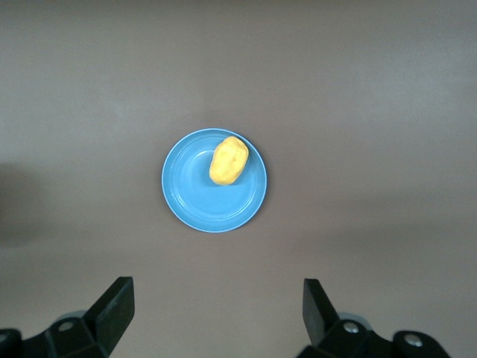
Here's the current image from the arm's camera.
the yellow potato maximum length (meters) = 0.090
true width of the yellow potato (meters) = 0.060
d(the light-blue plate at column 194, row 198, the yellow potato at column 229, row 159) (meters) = 0.114
